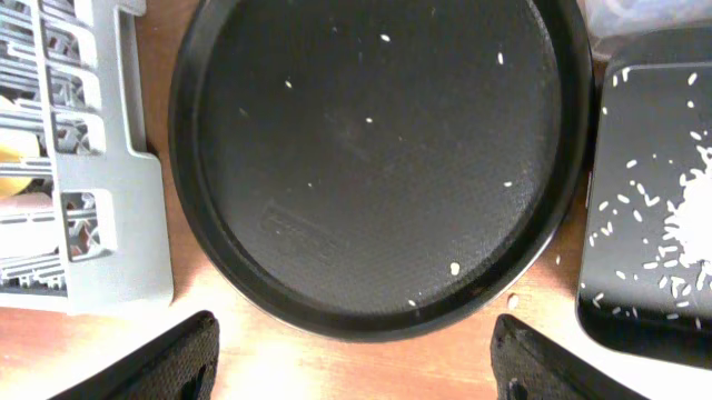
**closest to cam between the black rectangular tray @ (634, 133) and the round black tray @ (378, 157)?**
The black rectangular tray.

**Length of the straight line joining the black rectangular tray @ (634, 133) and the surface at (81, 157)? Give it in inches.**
Roughly 17.3 inches.

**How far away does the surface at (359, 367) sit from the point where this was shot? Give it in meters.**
Roughly 0.320 meters.

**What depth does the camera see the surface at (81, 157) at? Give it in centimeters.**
Roughly 32.3 centimeters.

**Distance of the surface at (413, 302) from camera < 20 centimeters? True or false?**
False.

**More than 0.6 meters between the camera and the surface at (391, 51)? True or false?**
False.

